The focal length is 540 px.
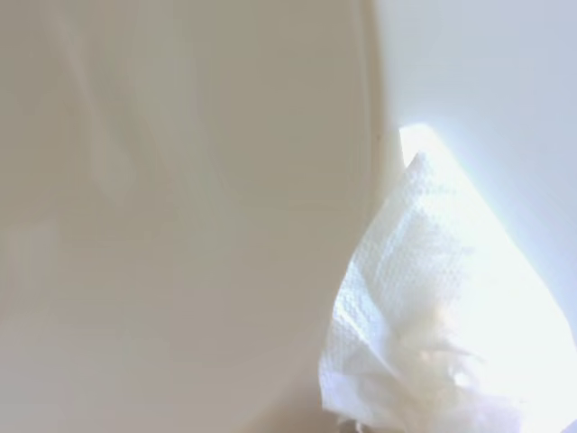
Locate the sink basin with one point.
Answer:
(180, 225)

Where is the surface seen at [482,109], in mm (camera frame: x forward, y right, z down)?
(181, 62, -37)

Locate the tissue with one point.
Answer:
(425,306)

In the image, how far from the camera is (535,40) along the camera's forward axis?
0.580 ft

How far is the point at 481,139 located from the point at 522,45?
0.105 ft

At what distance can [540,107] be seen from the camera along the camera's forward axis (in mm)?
180

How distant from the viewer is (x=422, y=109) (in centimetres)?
18.4

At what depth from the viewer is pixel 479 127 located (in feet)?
0.596

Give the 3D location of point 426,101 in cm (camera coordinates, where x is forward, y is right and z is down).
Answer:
(18.3, 4.4, -4.0)

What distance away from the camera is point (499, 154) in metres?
0.183

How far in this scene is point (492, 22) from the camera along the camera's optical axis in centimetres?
17.7

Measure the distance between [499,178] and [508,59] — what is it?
0.039 meters

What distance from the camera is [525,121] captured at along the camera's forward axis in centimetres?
18.1

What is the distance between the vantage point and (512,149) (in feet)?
0.598

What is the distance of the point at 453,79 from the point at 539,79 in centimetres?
2.7
